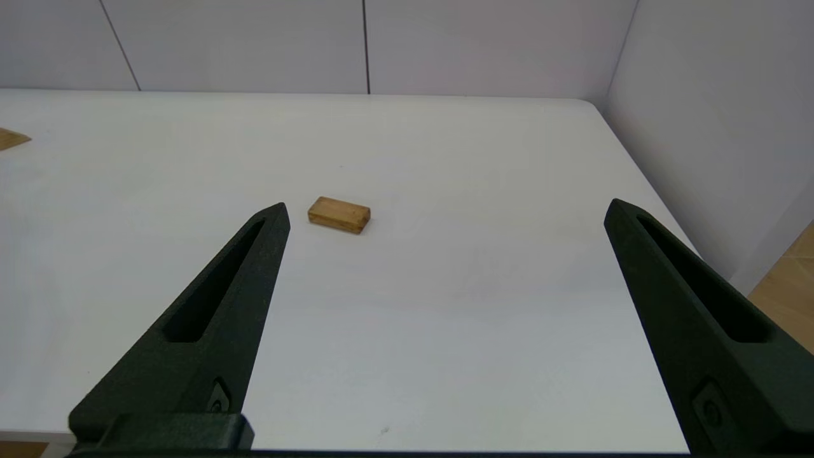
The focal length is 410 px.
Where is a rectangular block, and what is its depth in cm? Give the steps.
Position in the image: (339, 215)
Edges: (310, 207), (368, 222)
Span in pixels = √((368 − 310)² + (222 − 207)²) = 60 px
Real span ≈ 6.0 cm
Depth = focal length × real span ÷ span in pixels = 410 × 6.0 ÷ 60 = 41.0 cm
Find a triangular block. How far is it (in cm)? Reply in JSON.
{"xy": [11, 137], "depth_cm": 55.3}
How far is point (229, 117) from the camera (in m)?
0.606
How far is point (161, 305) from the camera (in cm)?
33.3
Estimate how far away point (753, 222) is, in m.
0.362
